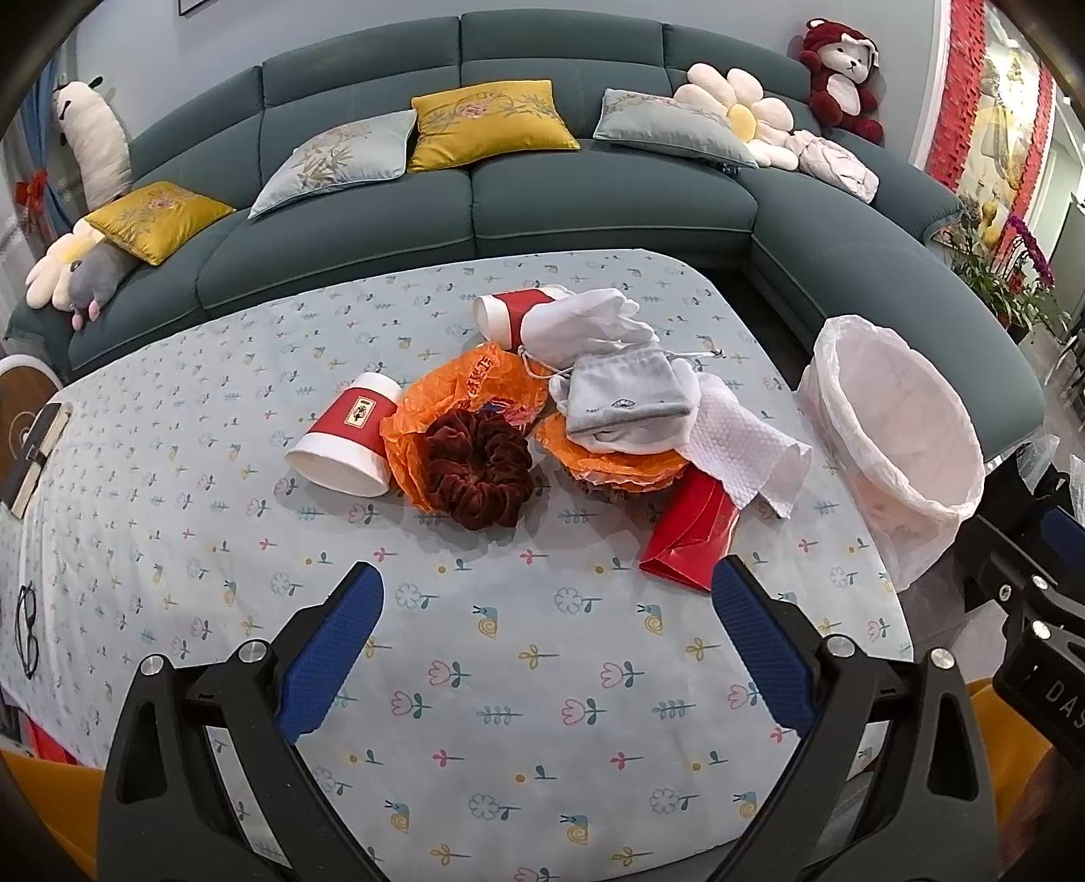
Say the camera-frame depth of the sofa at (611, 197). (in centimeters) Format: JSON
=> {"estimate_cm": 79}
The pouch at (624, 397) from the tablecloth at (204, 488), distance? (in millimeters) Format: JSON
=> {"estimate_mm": 360}
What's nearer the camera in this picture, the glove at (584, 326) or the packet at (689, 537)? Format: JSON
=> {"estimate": "packet"}
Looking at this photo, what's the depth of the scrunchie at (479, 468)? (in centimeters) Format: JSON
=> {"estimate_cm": 27}
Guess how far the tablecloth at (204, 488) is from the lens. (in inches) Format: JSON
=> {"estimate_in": 11}
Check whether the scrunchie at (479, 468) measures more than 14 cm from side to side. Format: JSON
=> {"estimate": false}
